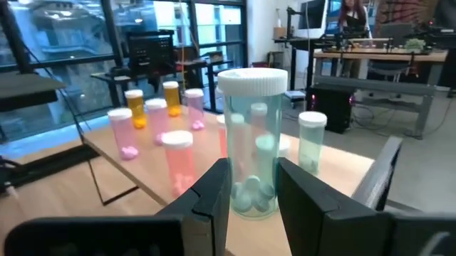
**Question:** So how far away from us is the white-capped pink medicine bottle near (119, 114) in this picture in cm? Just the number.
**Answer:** 27.3

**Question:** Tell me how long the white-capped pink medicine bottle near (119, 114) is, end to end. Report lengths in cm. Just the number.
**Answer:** 6.6

